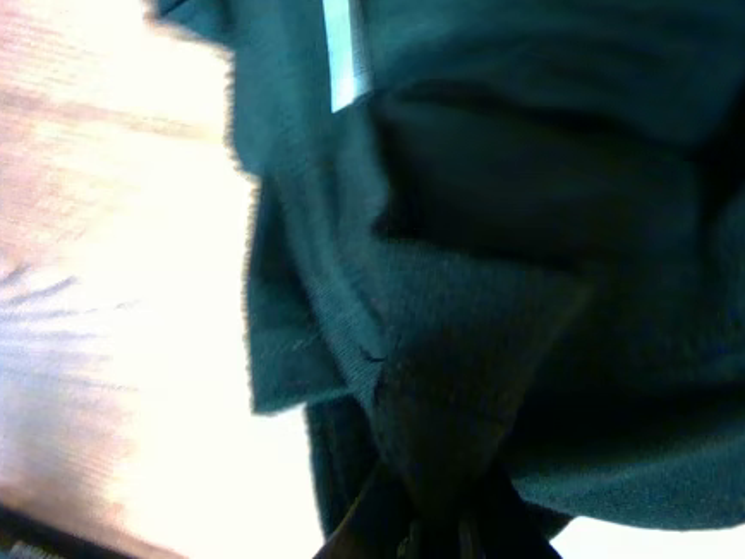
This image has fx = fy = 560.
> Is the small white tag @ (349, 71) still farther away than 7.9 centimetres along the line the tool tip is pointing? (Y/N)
Y
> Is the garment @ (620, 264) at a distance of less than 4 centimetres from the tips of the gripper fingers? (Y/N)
N
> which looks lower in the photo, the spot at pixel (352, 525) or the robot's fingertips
The spot at pixel (352, 525) is lower in the photo.
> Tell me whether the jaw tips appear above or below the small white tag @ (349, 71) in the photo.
The jaw tips appear below the small white tag @ (349, 71) in the photo.
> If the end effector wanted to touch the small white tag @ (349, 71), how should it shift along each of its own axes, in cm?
It's 3.0 centimetres to the left, 4.8 centimetres up and 12.3 centimetres forward.
